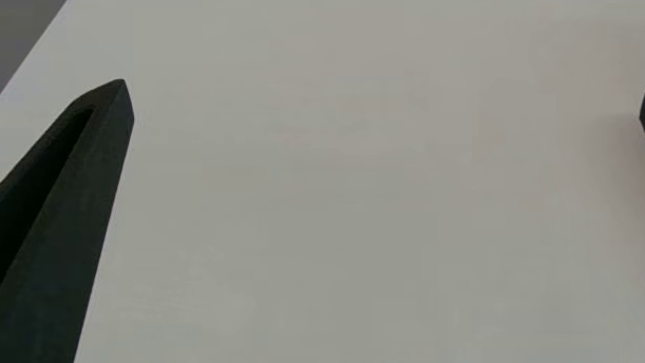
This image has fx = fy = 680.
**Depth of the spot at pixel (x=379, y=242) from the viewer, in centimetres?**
approximately 38.6 centimetres

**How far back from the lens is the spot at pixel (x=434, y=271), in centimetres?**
approximately 37.1 centimetres

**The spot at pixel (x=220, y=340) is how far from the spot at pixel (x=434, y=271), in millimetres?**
approximately 118 millimetres

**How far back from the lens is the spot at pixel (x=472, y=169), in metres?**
approximately 0.430 metres

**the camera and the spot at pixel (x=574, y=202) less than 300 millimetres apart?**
no

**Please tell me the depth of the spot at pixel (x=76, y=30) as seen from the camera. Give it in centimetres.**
approximately 52.7 centimetres

